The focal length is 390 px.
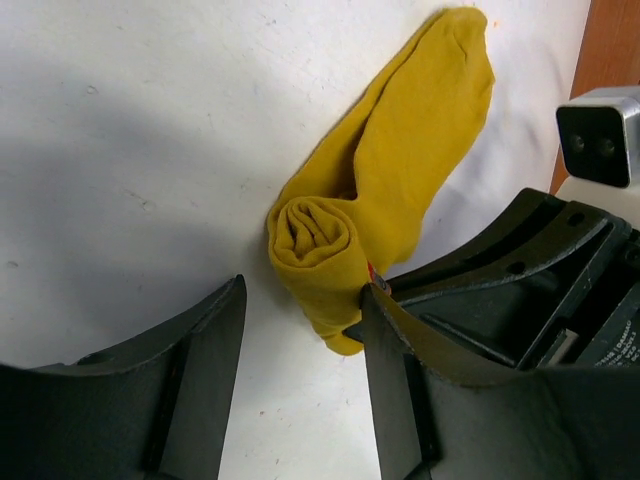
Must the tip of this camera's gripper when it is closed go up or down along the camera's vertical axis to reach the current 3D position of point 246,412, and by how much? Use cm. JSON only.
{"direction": "down", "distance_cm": 6.1}

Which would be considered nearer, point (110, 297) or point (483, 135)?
point (110, 297)

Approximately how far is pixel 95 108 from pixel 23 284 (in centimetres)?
5.0

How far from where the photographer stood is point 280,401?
0.641 feet

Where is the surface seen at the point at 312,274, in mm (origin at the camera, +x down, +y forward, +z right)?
(11, 140, -2)

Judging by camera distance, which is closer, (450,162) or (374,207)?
(374,207)

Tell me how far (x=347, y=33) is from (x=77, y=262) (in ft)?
0.410

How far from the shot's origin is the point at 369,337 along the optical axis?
12.6 centimetres

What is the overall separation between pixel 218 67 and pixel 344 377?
18.1cm

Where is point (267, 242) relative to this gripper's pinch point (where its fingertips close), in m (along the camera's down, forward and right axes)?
(-0.018, 0.007, -0.014)

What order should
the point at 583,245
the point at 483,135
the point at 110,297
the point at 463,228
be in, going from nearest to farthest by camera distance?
the point at 110,297 → the point at 583,245 → the point at 483,135 → the point at 463,228

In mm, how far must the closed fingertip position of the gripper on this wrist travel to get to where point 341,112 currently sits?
74

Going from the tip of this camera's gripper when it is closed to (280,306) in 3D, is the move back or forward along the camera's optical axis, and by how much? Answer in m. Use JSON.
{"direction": "forward", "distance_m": 0.024}

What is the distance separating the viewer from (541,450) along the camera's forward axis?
0.035 meters

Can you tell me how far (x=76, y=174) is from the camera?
10.2 cm

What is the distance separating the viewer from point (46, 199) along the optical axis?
9.9cm

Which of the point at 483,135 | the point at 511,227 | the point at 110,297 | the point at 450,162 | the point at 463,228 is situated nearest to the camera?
the point at 110,297

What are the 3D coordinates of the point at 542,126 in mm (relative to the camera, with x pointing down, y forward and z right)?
(-101, 336, 194)

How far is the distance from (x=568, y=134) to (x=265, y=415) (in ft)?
0.694

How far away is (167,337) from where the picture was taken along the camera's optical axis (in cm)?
8.8

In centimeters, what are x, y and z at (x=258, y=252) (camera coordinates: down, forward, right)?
(0.4, 15.5, -2.4)

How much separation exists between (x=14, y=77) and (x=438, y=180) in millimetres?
182

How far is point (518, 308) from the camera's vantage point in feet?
0.592

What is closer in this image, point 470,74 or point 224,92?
point 224,92

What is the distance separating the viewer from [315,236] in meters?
0.146

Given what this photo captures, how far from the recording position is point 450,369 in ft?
0.225

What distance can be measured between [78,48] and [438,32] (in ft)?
0.517
